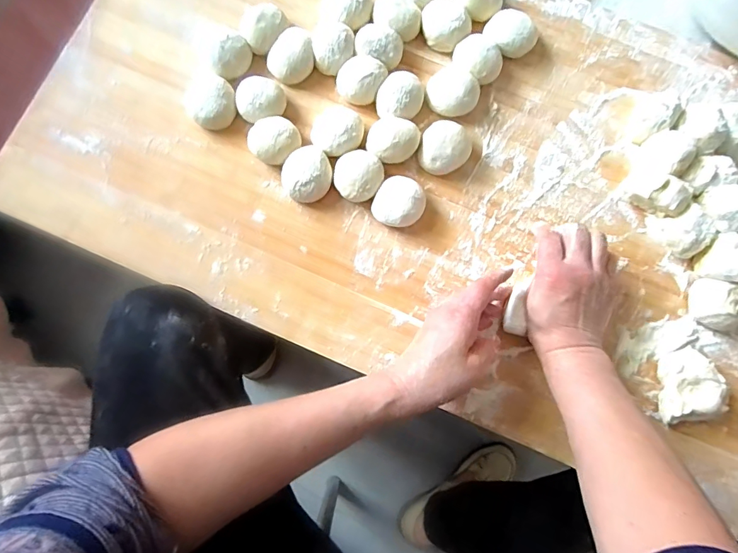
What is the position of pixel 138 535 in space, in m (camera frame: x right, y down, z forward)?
(-0.145, 0.163, 0.279)

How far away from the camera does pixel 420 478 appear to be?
88.6 cm

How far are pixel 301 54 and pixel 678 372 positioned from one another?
0.50 meters

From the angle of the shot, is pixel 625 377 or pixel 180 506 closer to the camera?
pixel 180 506

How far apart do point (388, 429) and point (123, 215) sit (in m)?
0.65

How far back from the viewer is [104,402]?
37.1 cm

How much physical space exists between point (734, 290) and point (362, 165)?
0.39m

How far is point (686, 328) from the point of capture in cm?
44.9

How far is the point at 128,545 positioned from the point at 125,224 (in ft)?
1.02

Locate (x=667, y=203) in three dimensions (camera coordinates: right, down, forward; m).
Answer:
(0.299, -0.073, 0.441)

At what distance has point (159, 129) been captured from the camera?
484 mm

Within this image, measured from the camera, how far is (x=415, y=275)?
0.46 m

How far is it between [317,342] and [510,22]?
40.5 cm

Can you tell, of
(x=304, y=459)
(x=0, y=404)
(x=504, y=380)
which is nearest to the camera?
(x=304, y=459)

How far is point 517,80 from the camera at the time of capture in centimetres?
49.6

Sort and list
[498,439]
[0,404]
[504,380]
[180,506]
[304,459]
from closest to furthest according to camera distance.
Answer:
[180,506] < [304,459] < [504,380] < [0,404] < [498,439]

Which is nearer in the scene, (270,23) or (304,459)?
(304,459)

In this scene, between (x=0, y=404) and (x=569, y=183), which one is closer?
(x=569, y=183)

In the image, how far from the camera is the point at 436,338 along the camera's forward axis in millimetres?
368

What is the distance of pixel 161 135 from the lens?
482 mm

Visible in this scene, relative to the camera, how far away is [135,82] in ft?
1.62

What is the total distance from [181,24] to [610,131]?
1.643 ft

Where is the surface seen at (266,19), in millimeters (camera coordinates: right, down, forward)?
(-110, -277, 475)
